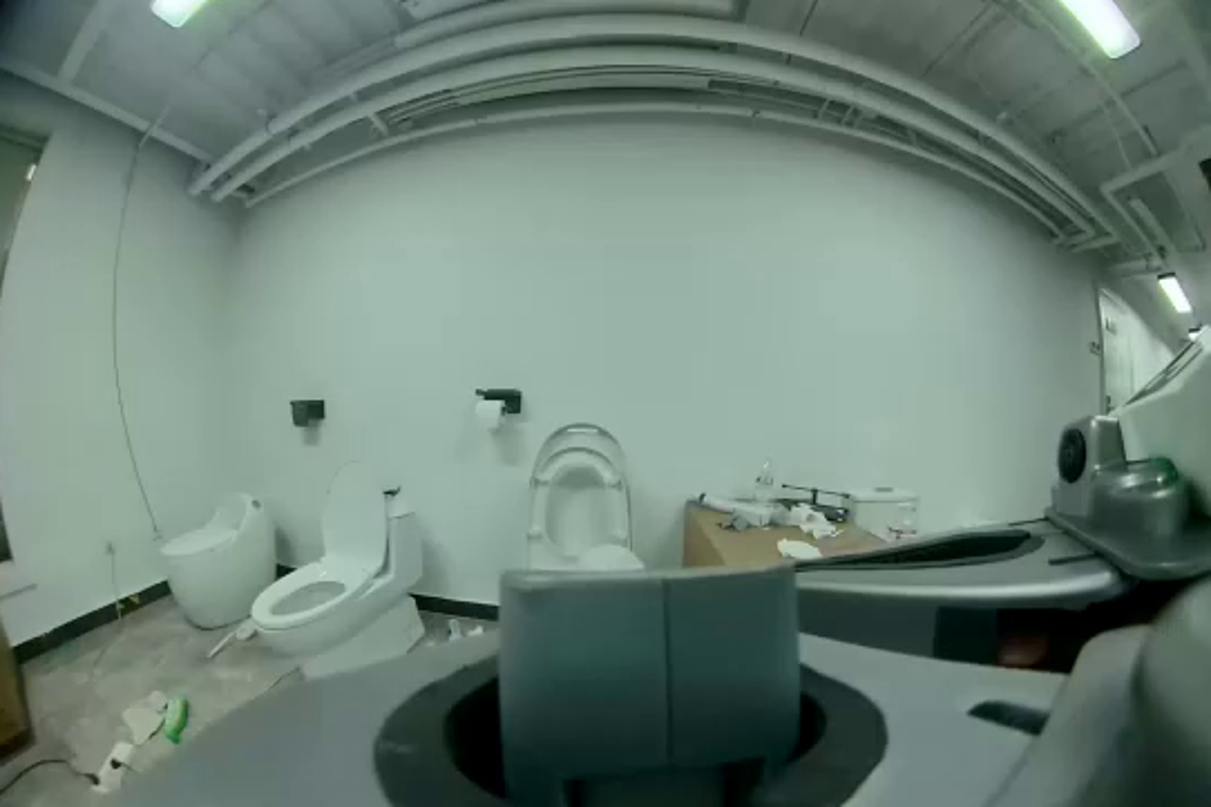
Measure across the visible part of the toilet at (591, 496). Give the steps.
True span ≈ 34.3 cm
Edges: (530, 496), (628, 496)
Span in the image = 628 - 530 = 98 px
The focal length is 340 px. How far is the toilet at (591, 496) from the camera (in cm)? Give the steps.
Distance = focal length * true span / span in the image = 340 * 34.3 / 98 = 119.0 cm
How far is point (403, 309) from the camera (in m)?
1.38
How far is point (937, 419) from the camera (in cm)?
132.8
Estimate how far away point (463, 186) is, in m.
1.29
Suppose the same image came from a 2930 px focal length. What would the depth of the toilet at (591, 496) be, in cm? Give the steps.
Distance = focal length * true span / span in the image = 2930 * 34.3 / 98 = 1025.5 cm
